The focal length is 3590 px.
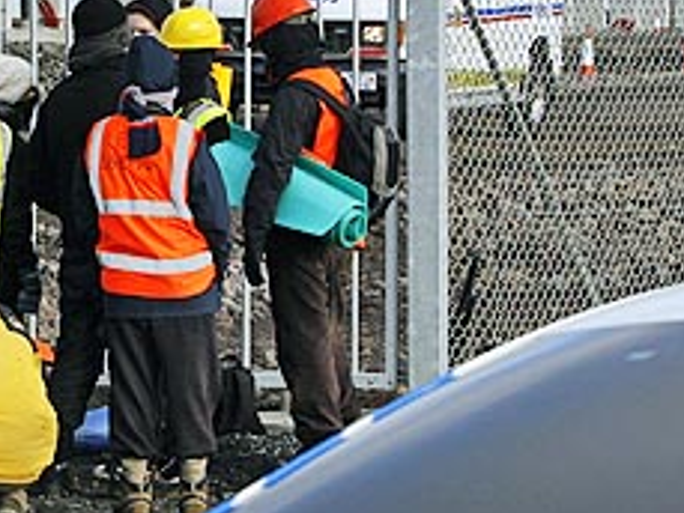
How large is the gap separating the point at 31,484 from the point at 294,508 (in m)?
8.23

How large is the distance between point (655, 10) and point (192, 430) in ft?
15.2

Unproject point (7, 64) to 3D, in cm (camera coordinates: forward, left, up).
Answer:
(1325, 124, 71)

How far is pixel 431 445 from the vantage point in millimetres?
4905

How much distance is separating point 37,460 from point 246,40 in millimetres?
2892

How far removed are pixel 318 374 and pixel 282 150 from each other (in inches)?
38.2

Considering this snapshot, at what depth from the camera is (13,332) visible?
498 inches

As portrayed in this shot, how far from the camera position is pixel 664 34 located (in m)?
17.0

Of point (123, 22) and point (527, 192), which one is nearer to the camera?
point (123, 22)

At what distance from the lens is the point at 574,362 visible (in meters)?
5.05

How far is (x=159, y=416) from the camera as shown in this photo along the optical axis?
43.2ft

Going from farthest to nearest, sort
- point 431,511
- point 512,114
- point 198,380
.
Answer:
point 512,114 > point 198,380 > point 431,511

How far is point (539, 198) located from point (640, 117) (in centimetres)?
205

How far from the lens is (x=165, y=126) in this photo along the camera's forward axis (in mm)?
12793

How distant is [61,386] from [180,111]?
3.84ft

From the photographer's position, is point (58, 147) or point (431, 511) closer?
point (431, 511)

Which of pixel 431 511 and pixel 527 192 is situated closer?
pixel 431 511

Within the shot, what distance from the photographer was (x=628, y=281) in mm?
18789

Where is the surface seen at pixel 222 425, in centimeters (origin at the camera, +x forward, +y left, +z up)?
(1454, 48, -68)

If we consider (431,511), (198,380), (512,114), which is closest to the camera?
(431,511)

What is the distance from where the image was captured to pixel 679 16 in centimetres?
1678

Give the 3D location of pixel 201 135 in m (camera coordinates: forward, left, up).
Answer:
(13.11, 0.51, 0.44)

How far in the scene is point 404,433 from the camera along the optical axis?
5013mm
